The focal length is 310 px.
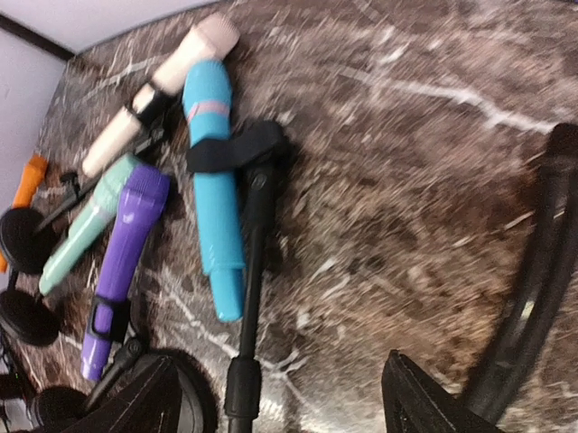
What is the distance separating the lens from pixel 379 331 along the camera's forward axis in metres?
0.19

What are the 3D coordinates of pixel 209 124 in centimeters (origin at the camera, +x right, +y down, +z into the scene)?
(-5.9, -7.7, 24.2)

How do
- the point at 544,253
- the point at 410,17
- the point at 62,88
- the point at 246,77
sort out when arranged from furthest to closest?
the point at 62,88 > the point at 246,77 > the point at 410,17 > the point at 544,253

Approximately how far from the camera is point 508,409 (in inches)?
5.57

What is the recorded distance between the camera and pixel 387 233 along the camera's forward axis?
0.20m

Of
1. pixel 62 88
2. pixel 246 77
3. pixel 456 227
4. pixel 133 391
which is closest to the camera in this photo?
pixel 133 391

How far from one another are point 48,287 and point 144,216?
0.692ft

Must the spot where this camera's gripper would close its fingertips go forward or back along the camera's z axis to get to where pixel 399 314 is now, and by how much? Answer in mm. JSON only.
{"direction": "forward", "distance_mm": 97}

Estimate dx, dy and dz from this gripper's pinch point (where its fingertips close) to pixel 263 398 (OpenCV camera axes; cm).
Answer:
(-1.4, 9.4, 12.8)

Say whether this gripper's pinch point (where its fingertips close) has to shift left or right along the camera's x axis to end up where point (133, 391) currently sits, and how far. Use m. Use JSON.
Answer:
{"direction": "left", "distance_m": 0.040}

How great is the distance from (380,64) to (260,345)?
0.814 ft

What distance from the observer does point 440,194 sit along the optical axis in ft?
0.63

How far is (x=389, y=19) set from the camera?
0.744 feet

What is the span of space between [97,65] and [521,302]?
668mm

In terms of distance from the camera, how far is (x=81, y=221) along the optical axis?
0.30 m

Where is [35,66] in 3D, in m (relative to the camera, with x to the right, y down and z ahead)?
(-0.602, -0.372, 0.532)

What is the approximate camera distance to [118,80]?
0.40 meters

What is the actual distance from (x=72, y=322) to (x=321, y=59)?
1.510 ft

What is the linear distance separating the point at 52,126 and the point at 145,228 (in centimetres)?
47.4

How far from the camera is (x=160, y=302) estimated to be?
0.28 meters

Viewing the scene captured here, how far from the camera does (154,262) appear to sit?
0.972 ft

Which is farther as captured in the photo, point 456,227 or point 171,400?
point 456,227

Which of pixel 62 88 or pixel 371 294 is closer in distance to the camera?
pixel 371 294

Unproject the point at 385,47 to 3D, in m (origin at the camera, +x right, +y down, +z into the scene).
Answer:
(0.089, -0.144, 0.225)

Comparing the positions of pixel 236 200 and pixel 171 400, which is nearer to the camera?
pixel 171 400

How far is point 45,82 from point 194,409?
796mm

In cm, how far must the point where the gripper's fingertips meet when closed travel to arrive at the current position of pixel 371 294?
12.5
